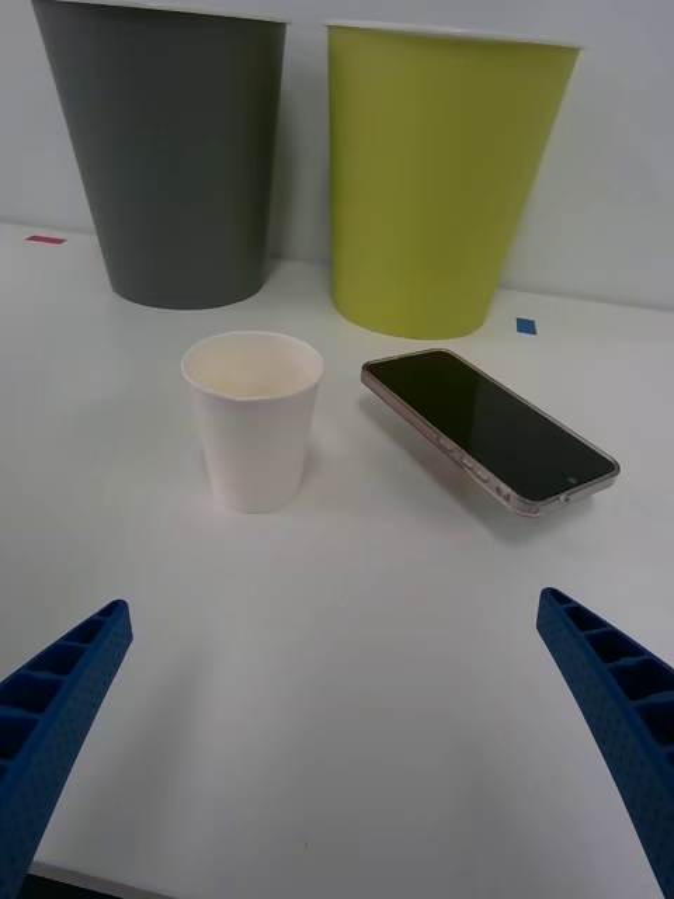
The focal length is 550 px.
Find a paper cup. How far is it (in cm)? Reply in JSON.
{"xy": [253, 417], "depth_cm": 26.0}
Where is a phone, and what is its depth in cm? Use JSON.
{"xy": [486, 426], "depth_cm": 33.2}
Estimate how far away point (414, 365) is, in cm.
38.7
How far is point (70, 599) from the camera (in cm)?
25.6
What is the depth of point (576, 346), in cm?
52.7
